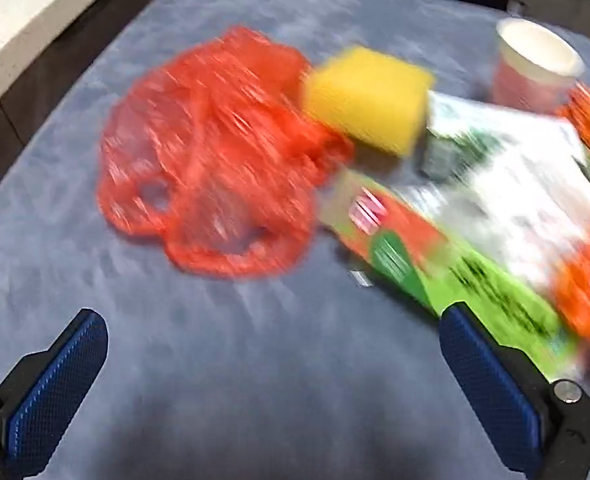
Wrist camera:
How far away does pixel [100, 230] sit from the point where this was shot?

Around 10.3 in.

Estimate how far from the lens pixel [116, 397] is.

Around 7.9 in.

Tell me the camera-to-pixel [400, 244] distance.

Around 8.3 in.

